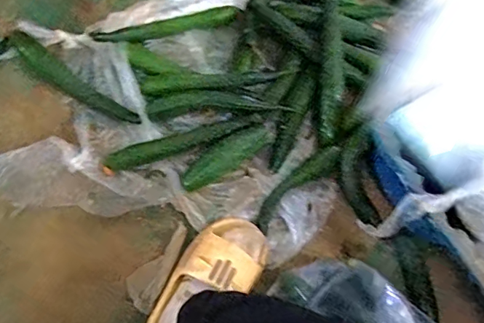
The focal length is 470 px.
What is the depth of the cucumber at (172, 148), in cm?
76.8
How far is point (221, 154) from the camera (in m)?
0.751
